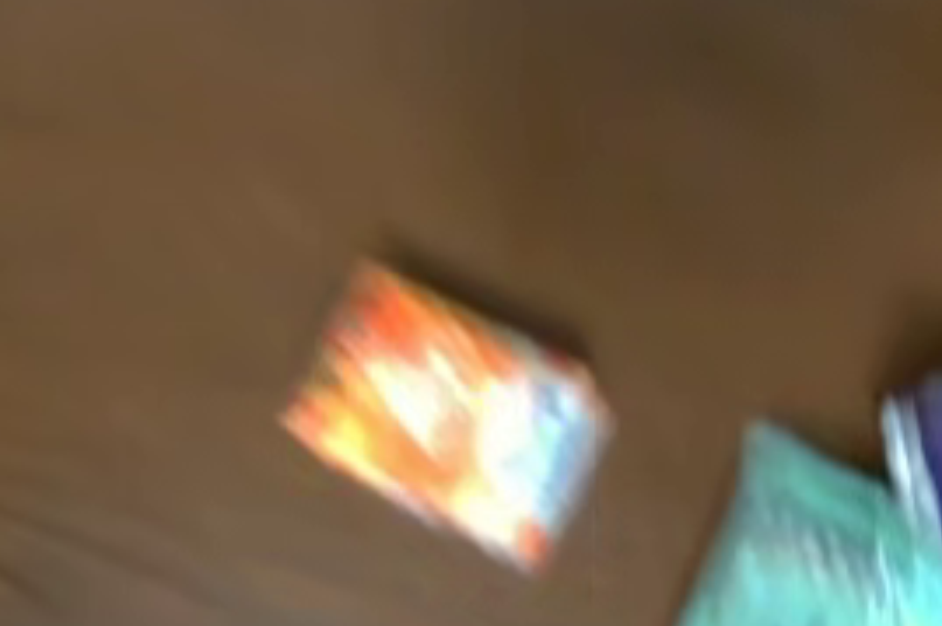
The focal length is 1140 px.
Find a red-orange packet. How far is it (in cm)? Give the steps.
Position in the image: (442, 407)
Edge pixels: (407, 504), (496, 326)
Apparent span = √((496 - 407)² + (504 - 326)²) = 199 px
Physical span ≈ 5.5 cm
Depth = focal length × physical span / apparent span = 1140 × 5.5 / 199 = 31.5 cm
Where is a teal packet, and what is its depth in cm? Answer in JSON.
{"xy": [831, 603], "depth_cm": 29.8}
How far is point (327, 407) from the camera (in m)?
0.318
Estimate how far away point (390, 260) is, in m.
0.354
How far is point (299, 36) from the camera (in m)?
0.366
